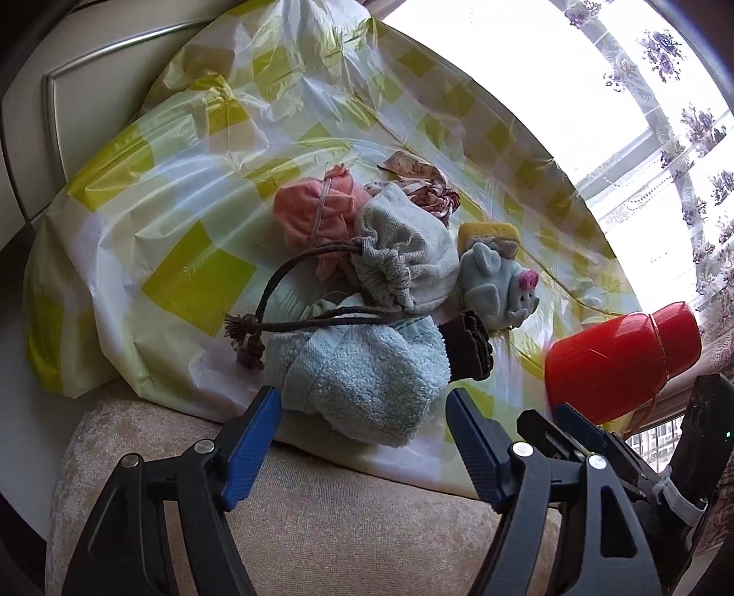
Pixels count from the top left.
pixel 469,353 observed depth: 17 cm
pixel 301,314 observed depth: 18 cm
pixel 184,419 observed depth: 12 cm
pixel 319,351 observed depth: 12 cm
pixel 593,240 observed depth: 51 cm
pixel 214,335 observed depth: 14 cm
